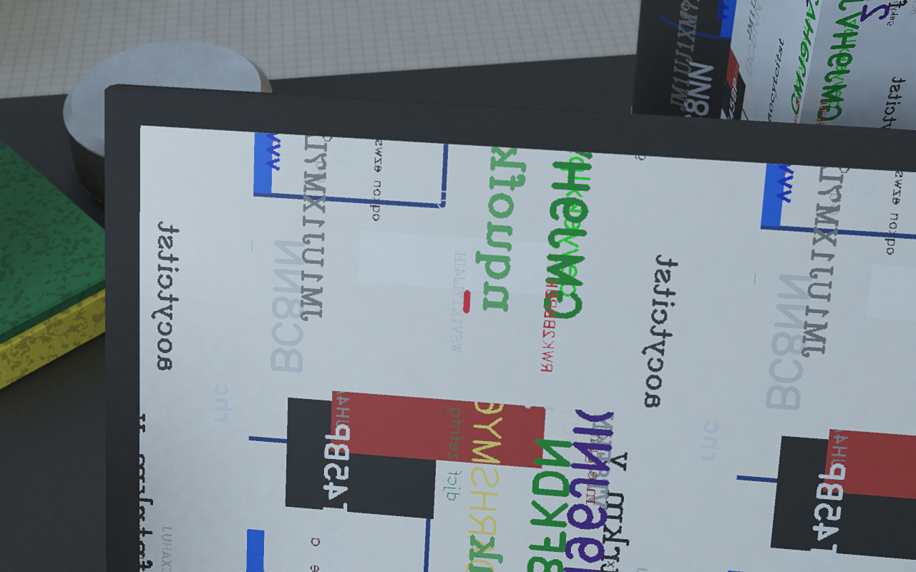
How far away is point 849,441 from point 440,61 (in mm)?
1605

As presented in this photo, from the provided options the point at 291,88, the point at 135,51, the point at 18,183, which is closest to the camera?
the point at 18,183

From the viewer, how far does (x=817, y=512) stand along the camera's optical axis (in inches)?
13.60

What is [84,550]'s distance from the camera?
45.7 cm

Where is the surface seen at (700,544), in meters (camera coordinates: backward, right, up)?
(-0.350, 0.059, -0.063)

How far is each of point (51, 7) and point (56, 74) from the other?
0.568ft

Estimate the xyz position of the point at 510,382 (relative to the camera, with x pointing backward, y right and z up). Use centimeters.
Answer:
(-34.7, 1.3, -2.3)

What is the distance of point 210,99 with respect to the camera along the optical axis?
34.0cm

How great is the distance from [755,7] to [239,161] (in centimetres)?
17.2

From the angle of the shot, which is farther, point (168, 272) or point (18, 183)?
point (18, 183)

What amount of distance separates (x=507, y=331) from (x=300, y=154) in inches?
2.57

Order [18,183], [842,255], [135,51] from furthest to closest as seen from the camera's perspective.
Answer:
1. [135,51]
2. [18,183]
3. [842,255]

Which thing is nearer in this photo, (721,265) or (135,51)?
(721,265)

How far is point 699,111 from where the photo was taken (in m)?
0.520

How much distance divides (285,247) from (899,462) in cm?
15.6

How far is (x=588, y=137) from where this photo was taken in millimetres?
333

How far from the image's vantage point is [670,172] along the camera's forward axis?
0.332 m

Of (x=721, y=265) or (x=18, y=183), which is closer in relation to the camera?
(x=721, y=265)

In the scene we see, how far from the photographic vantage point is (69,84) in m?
1.874

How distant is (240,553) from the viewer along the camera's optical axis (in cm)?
36.3

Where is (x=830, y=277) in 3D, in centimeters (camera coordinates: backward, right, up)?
(-33.3, 8.7, 0.2)

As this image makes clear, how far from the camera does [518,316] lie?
1.126ft

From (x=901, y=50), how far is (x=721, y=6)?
0.115m
